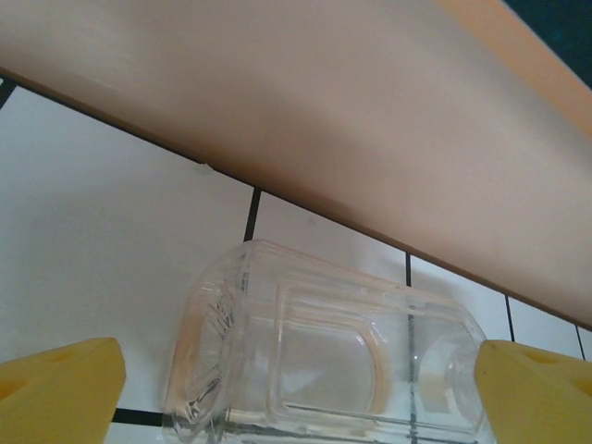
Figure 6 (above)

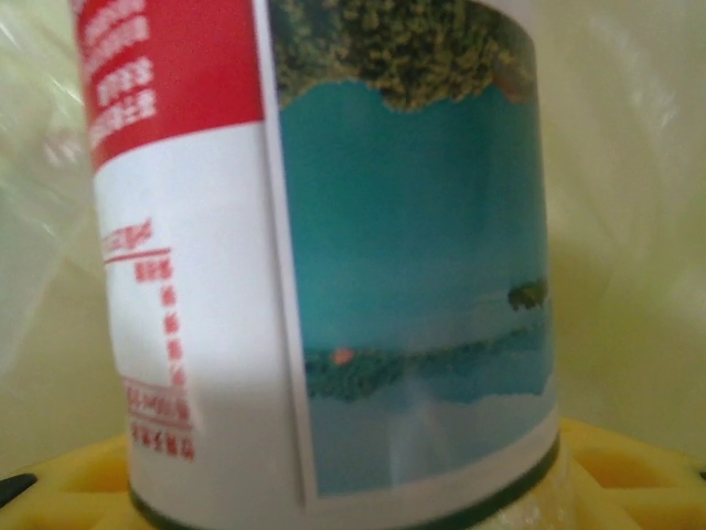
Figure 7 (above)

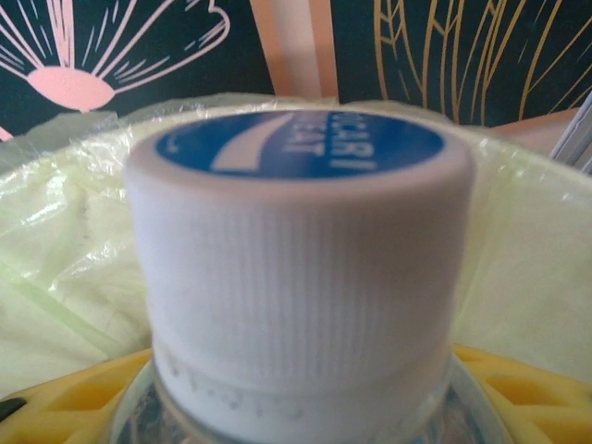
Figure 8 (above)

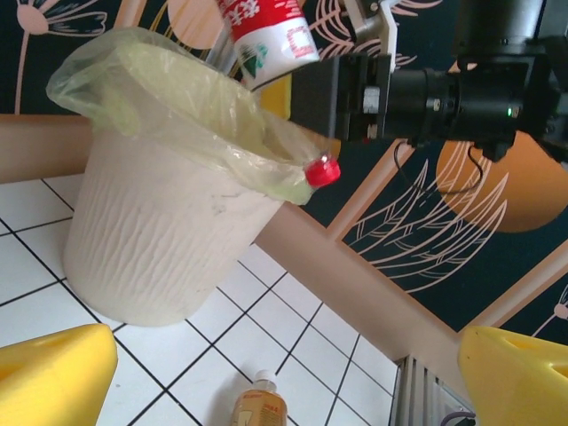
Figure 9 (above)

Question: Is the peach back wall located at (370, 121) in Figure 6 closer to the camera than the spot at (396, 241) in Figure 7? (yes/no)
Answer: no

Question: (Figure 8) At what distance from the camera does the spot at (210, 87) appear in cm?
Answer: 23.1 centimetres

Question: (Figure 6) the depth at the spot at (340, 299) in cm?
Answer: 17.5 centimetres

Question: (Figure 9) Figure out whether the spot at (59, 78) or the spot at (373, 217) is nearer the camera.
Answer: the spot at (59, 78)

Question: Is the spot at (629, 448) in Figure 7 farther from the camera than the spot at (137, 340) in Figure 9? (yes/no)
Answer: no

